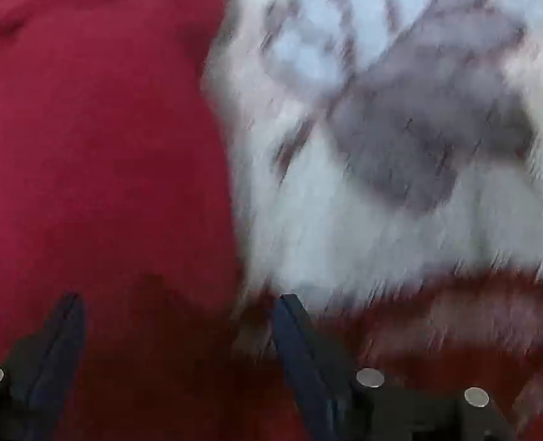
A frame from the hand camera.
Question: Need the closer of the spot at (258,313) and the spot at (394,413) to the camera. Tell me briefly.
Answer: That would be the spot at (394,413).

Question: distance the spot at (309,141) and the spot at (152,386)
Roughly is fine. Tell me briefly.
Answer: I get 5 inches.

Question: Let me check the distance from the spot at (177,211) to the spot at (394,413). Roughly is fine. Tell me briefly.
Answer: 4 inches or so.

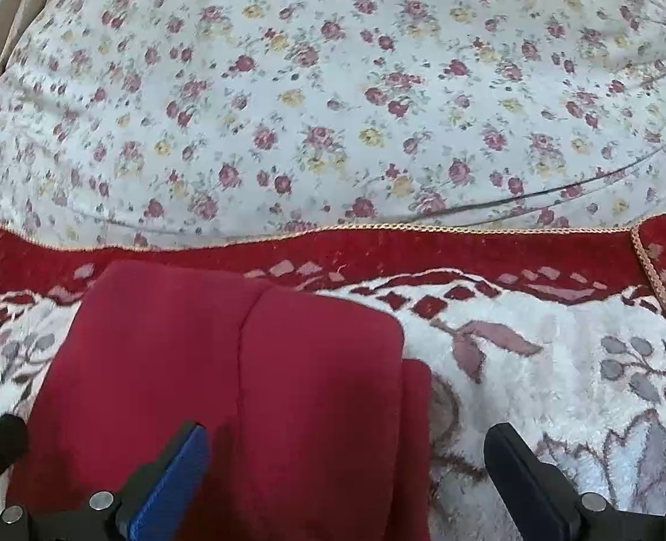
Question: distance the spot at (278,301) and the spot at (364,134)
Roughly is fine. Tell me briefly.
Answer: I get 11 inches.

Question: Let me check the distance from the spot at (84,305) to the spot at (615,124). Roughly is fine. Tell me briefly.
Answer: 23 inches or so.

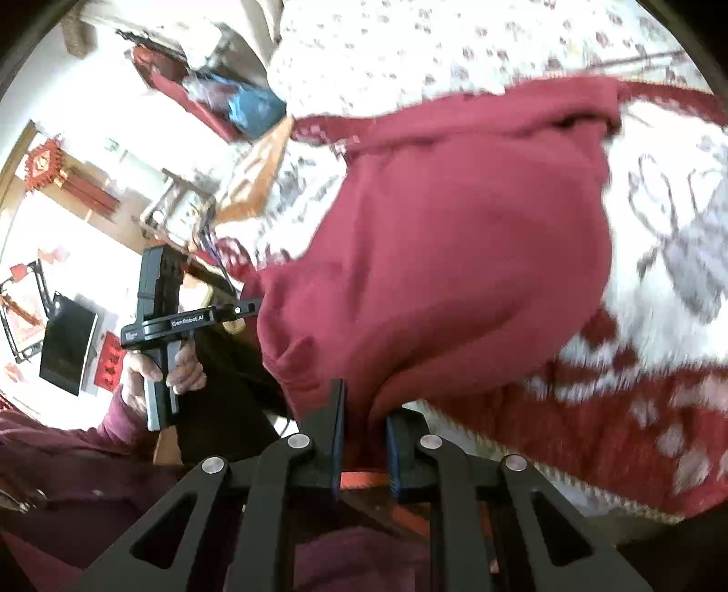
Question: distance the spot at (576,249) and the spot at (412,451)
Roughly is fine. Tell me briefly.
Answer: I get 6 inches.

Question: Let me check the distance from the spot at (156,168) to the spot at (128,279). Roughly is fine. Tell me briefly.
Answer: 32 inches or so.

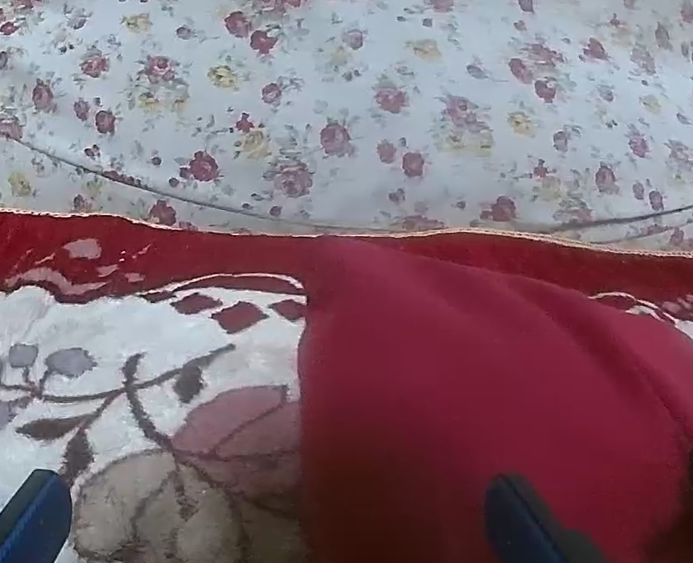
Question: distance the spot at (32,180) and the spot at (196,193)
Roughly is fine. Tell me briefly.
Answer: I get 6 inches.

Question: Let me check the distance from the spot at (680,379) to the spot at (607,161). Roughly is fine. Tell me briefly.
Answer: 13 inches or so.

